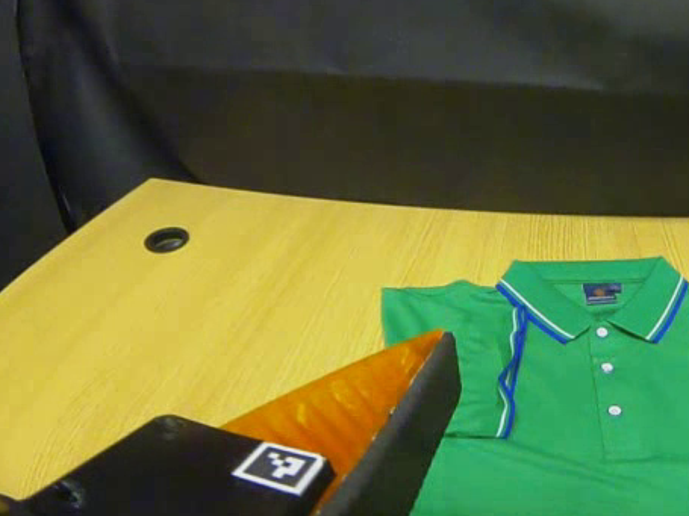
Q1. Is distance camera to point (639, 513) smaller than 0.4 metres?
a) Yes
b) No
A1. a) Yes

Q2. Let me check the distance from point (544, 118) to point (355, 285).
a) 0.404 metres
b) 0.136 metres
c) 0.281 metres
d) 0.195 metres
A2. c) 0.281 metres

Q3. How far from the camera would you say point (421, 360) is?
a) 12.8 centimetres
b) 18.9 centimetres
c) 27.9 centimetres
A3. a) 12.8 centimetres

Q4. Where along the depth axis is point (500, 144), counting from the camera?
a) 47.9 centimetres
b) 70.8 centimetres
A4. a) 47.9 centimetres

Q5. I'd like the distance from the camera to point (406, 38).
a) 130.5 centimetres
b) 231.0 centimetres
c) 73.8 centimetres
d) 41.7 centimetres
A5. d) 41.7 centimetres

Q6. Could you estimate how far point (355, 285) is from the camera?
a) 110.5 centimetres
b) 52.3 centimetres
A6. b) 52.3 centimetres

